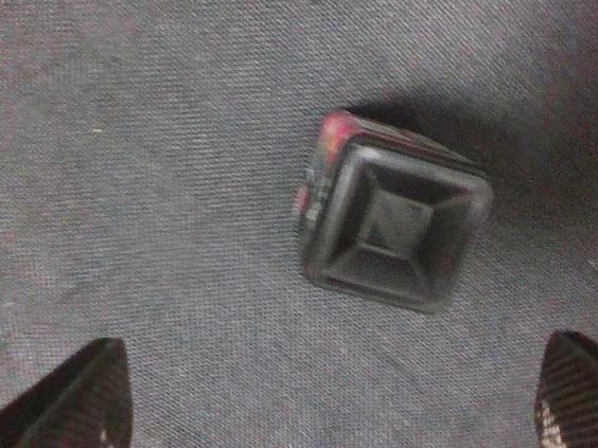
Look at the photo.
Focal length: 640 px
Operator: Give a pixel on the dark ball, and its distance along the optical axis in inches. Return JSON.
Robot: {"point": null, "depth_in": null}
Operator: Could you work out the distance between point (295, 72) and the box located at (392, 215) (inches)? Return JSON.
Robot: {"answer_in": 3.5}
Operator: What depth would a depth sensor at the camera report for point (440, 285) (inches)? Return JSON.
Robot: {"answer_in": 6.6}
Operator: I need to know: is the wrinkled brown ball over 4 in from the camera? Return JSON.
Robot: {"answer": null}
